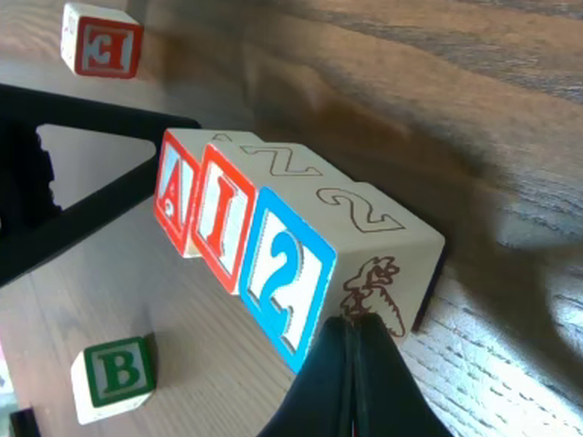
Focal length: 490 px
[request] the block at (113,374) how wide
Reply in plain English.
[reply] Edge to edge, the block at (113,374) spans 3.8 cm.
[request] Could you estimate how far the block at (113,374) is from the camera? Reply in plain English.
[reply] The depth at the block at (113,374) is 23.8 cm.
